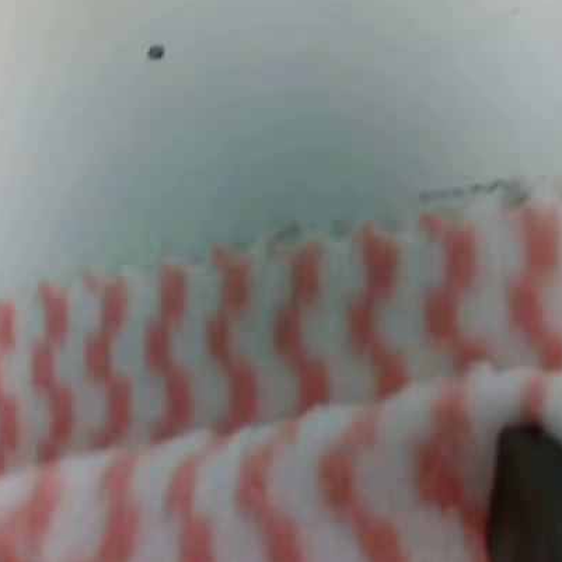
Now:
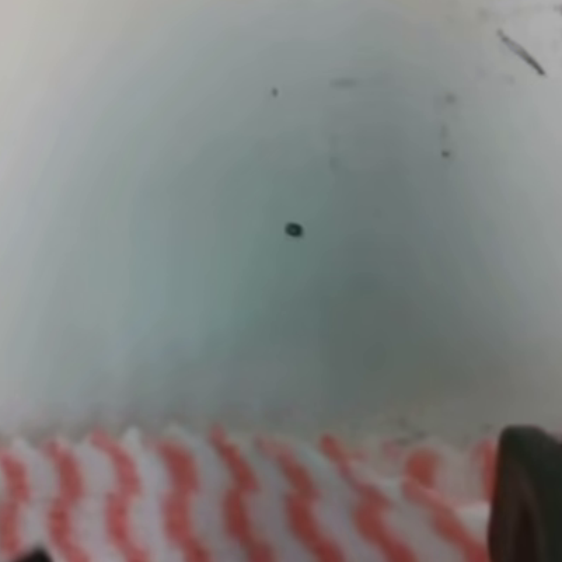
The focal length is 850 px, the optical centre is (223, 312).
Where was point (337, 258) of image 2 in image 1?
[200, 70]
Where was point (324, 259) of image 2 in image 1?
[188, 74]
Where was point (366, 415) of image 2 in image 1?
[245, 214]
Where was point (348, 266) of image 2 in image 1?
[211, 76]
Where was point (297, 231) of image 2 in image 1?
[159, 53]
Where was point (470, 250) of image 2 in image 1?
[323, 32]
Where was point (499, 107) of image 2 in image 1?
out of view
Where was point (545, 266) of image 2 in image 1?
[396, 31]
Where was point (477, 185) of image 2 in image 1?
out of view
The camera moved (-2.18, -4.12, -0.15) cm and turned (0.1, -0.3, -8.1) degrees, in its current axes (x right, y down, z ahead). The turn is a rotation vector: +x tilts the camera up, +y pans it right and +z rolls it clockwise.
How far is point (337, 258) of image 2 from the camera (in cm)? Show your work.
Same point in image 1: (200, 70)
Lens distortion: small
Without the rotation = (200, 70) rotated by (-0.1, 0.3, 8.1) degrees = (239, 71)
Parallax in y = 71 − 258 = -187 px
Pixels from centre = 71 − 312 = -241 px
Depth = (focal length × move down − pixels from centre × move ahead) ÷ parallax = (850 × (-4.12) − (-241) × (-0.15)) ÷ (-187) = (-3502 − 36.15) ÷ (-187) = -3538.15 ÷ (-187) = 18.9 cm
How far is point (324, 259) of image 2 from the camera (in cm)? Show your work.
Same point in image 1: (188, 74)
Lens distortion: small
Without the rotation = (188, 74) rotated by (-0.1, 0.3, 8.1) degrees = (226, 73)
Parallax in y = 73 − 259 = -186 px
Pixels from centre = 73 − 312 = -239 px
Depth = (focal length × move down − pixels from centre × move ahead) ÷ parallax = (850 × (-4.12) − (-239) × (-0.15)) ÷ (-186) = (-3502 − 35.85) ÷ (-186) = -3537.85 ÷ (-186) = 19.0 cm
